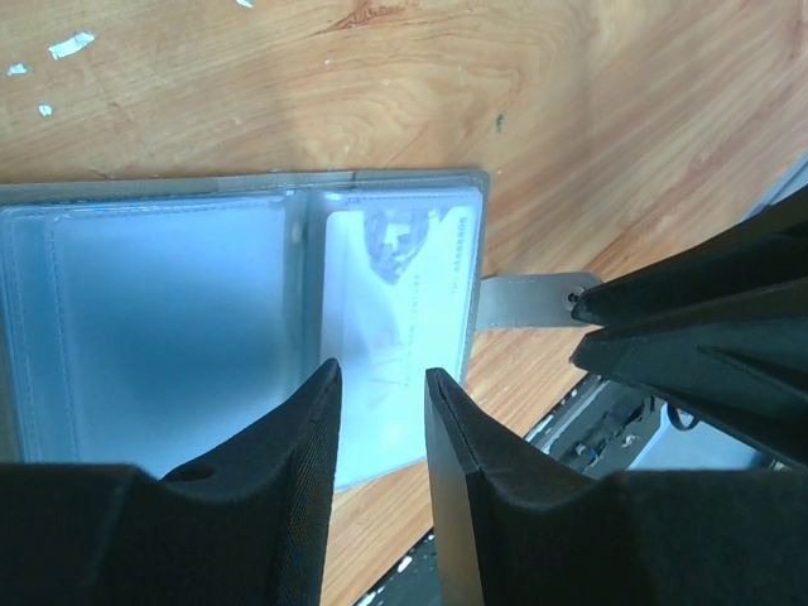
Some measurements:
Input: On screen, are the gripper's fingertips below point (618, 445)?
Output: No.
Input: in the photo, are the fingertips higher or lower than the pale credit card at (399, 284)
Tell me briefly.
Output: The fingertips are lower in the photo.
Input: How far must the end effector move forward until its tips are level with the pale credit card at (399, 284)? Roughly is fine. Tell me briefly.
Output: 27 millimetres forward.
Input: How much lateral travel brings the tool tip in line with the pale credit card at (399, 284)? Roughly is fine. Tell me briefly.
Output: 4 millimetres to the right.
